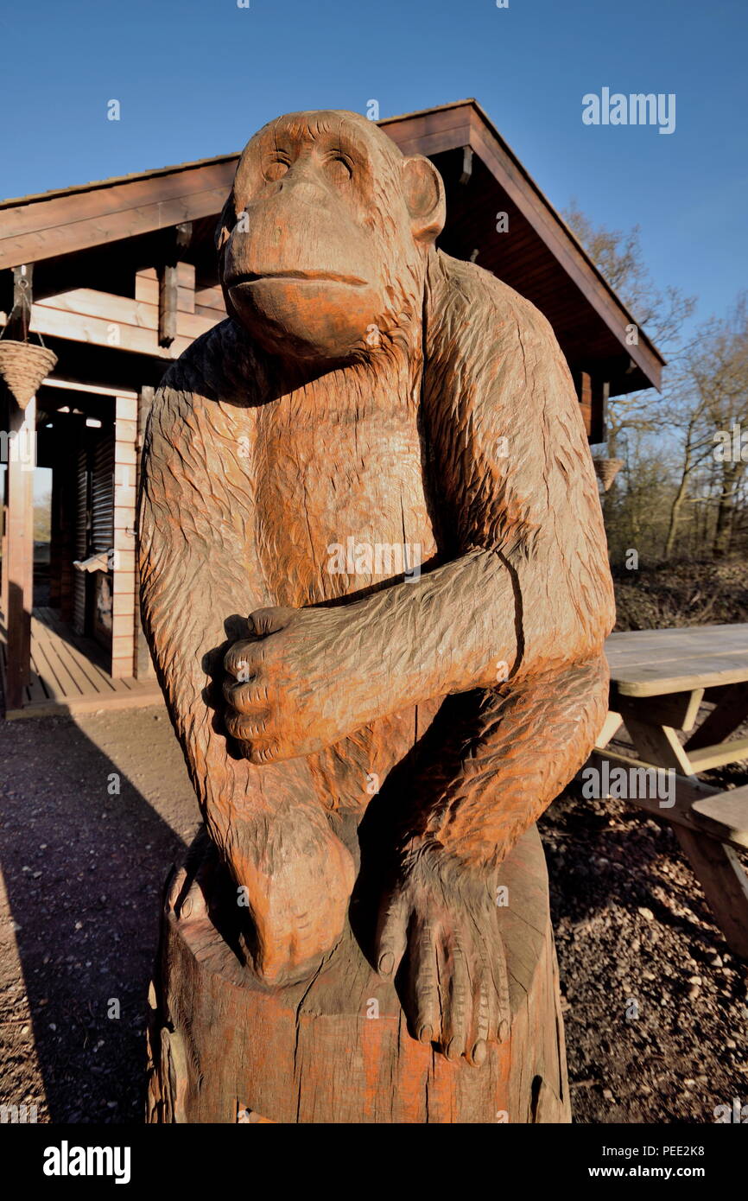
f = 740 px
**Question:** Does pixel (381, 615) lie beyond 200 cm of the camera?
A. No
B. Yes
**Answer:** A. No

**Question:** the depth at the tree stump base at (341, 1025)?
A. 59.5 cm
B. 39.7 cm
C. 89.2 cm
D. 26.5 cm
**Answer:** C. 89.2 cm

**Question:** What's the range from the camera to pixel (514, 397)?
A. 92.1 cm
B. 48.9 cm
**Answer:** A. 92.1 cm

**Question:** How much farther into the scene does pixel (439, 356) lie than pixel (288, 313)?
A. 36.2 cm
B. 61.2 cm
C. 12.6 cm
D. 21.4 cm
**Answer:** C. 12.6 cm

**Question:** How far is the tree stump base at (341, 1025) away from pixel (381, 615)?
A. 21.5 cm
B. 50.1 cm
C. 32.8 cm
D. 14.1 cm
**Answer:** B. 50.1 cm

